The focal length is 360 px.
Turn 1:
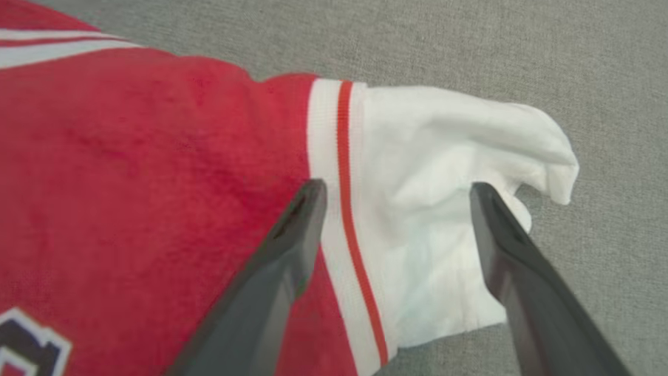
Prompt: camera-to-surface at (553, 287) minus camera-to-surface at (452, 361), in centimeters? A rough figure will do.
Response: about -8 centimeters

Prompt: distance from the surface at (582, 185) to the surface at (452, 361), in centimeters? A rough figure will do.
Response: about 11 centimeters

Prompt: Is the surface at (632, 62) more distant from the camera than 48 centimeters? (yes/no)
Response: no

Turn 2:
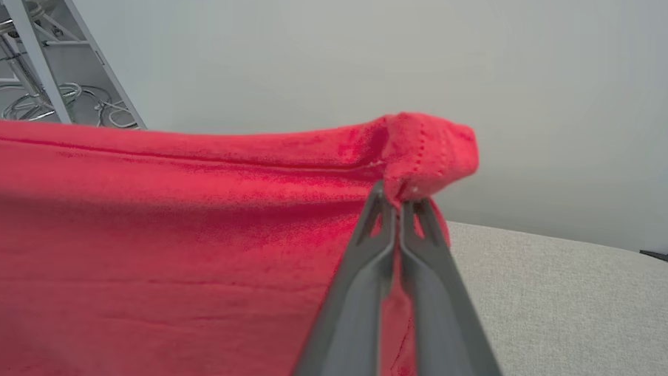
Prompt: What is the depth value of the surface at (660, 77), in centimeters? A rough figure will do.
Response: about 38 centimeters

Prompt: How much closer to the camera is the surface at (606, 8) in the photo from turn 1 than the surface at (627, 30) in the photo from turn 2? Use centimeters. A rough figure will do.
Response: 15 centimeters

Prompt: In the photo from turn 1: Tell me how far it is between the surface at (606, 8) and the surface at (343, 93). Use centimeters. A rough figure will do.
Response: about 21 centimeters

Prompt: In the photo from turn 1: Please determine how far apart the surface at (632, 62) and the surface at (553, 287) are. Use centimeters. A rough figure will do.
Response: about 22 centimeters

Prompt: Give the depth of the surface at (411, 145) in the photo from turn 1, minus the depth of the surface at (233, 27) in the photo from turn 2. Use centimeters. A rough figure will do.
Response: -46 centimeters

